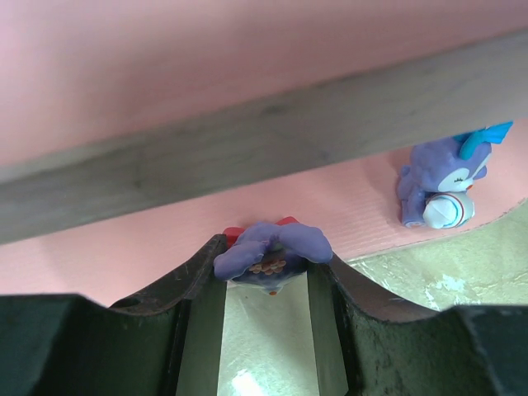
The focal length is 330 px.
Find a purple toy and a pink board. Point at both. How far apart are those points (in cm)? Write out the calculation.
Purple toy: at (270, 253), depth ≈ 12.5 cm
Pink board: at (105, 260), depth ≈ 20.0 cm
Difference across the image ≈ 10.4 cm
Depth difference = 20.0 − 12.5 = 7.5 cm
Total distance = √(difference across the image² + depth difference²) = √(10.4² + 7.5²) = 12.8 cm
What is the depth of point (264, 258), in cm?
12.5
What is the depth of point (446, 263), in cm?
19.9
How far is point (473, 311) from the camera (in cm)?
3.3
